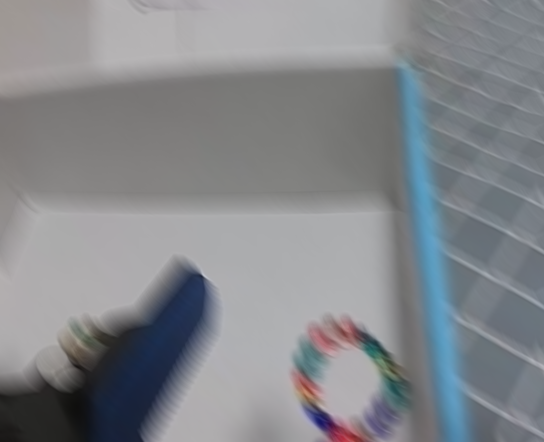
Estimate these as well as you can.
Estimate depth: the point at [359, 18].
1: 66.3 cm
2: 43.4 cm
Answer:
2
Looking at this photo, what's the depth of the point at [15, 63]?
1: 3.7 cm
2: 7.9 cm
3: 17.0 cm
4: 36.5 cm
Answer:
4
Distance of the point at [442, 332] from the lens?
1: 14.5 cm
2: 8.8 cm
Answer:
1
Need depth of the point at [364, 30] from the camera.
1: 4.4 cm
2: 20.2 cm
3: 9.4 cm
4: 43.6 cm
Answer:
4
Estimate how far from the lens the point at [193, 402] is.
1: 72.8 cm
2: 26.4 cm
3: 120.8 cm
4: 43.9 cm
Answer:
2
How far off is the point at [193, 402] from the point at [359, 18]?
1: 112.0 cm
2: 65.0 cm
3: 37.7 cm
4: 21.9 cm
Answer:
3
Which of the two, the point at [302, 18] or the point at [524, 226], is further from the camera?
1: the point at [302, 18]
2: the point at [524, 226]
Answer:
1
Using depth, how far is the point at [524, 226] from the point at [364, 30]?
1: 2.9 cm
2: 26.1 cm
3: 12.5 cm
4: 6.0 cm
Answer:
2
